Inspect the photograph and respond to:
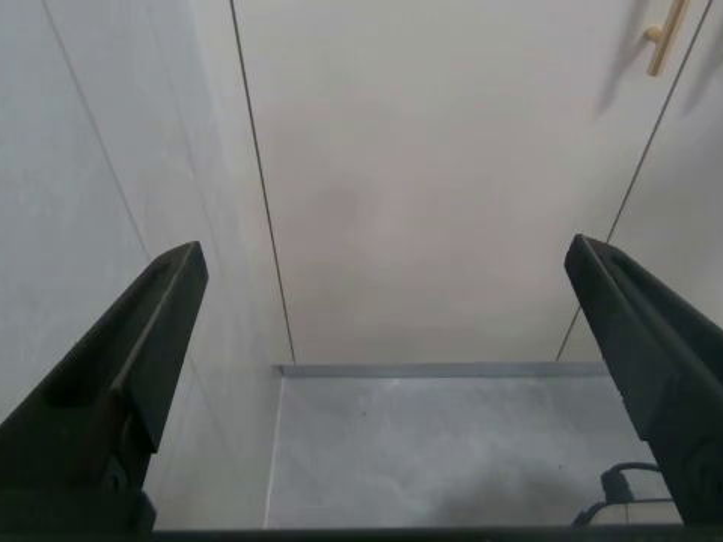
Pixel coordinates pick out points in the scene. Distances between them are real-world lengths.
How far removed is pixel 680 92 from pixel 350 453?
0.627 meters

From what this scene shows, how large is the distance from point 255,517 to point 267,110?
510 mm

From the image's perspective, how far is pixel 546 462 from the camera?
2.462ft

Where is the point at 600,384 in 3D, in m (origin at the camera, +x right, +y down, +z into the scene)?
(0.414, 0.198, 0.854)

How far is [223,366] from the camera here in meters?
0.506

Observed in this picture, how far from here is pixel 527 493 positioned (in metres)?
0.719

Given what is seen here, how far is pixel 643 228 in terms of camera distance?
581 millimetres

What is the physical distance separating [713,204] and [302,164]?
467 millimetres

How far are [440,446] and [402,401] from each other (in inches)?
3.81

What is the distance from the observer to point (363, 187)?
0.531 meters

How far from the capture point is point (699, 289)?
2.163 feet

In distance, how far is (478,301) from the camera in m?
0.658

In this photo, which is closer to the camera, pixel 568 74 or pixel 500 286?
pixel 568 74

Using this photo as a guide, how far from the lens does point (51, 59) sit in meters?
0.231

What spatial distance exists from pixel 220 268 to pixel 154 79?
0.203 m

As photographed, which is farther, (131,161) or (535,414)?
(535,414)

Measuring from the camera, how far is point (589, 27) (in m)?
0.425

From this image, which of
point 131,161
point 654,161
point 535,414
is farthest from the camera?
point 535,414

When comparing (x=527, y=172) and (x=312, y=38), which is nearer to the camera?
(x=312, y=38)

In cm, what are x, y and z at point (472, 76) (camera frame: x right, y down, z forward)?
(10.1, -17.8, 45.1)

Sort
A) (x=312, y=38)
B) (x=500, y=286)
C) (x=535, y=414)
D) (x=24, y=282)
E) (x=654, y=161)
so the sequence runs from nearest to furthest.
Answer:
1. (x=24, y=282)
2. (x=312, y=38)
3. (x=654, y=161)
4. (x=500, y=286)
5. (x=535, y=414)

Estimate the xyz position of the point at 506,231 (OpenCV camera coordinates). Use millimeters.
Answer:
(169, -47, 577)

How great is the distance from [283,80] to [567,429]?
0.682 m
